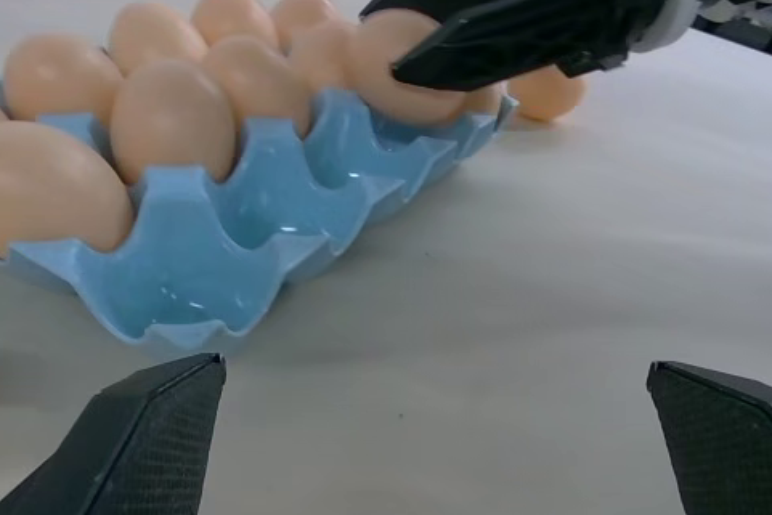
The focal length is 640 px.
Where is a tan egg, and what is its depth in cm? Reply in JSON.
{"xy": [29, 183], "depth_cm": 15.8}
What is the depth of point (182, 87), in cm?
19.4
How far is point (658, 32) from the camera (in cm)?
22.3
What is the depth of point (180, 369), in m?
0.09
